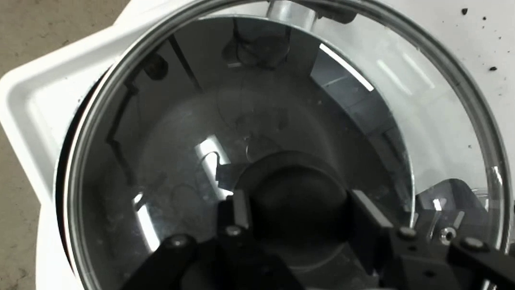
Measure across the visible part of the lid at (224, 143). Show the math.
Actual size ≈ 24.2 cm
Edges: (68, 168), (486, 103)
Size in pixels = √((486 − 68)² + (168 − 103)²) = 423 px
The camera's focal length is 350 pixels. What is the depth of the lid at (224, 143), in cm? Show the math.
Distance from the camera = focal length × actual size ÷ size in pixels = 350 × 24.2 ÷ 423 = 20.0 cm
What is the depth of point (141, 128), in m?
0.22
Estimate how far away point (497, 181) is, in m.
0.20
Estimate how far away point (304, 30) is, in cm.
20.8
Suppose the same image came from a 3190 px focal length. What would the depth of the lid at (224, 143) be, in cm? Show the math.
Distance from the camera = focal length × actual size ÷ size in pixels = 3190 × 24.2 ÷ 423 = 182.5 cm
